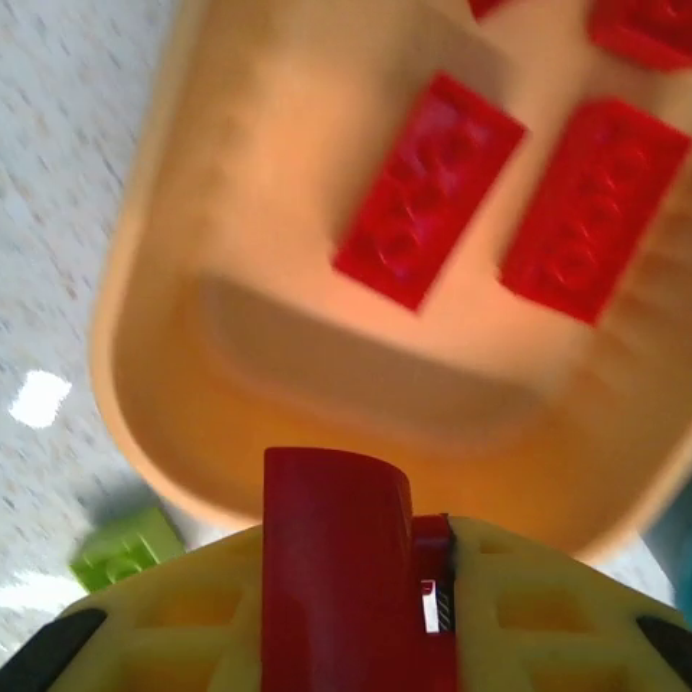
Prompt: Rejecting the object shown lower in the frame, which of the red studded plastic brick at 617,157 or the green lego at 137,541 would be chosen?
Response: the red studded plastic brick

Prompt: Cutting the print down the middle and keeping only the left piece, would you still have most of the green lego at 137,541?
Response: yes

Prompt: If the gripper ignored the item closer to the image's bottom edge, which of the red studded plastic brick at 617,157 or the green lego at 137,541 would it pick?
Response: the red studded plastic brick

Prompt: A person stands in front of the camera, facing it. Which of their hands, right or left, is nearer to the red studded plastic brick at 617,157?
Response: left

